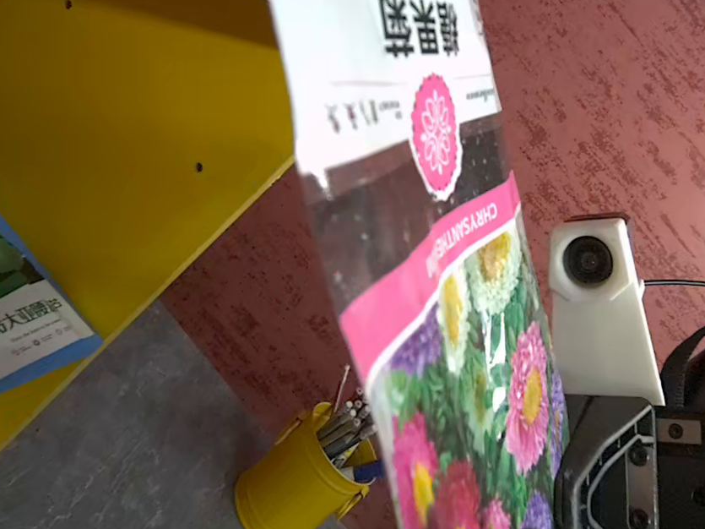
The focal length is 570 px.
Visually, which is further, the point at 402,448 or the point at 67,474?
the point at 67,474

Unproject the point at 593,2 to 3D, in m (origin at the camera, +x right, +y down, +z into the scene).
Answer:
(0.285, -0.289, 0.617)

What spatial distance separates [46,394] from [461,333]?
0.42m

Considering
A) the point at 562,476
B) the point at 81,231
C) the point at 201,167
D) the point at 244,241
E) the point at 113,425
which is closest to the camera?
the point at 562,476

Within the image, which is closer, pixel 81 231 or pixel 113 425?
pixel 81 231

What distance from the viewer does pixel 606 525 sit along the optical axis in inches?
7.75

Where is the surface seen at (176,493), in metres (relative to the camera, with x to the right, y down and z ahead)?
(-0.155, 0.201, 0.590)

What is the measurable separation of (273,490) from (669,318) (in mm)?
490

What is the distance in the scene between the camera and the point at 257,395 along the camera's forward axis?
814mm

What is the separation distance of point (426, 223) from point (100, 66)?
0.37 meters

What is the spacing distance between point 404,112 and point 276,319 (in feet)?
2.34

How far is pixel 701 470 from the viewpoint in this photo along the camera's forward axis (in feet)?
0.68

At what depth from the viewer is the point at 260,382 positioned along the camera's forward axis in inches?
31.90

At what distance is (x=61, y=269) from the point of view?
436mm

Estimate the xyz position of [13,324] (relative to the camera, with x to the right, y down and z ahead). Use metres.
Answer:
(-0.190, 0.032, 0.381)

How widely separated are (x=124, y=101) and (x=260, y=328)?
1.424ft

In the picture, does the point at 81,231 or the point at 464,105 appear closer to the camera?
the point at 464,105

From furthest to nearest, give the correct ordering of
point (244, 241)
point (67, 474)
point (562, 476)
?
point (244, 241)
point (67, 474)
point (562, 476)

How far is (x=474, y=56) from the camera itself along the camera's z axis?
0.12 meters

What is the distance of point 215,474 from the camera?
2.095ft

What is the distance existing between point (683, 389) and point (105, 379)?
1.749 ft

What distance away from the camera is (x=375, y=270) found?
0.07 m

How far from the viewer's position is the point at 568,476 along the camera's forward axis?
0.560 feet
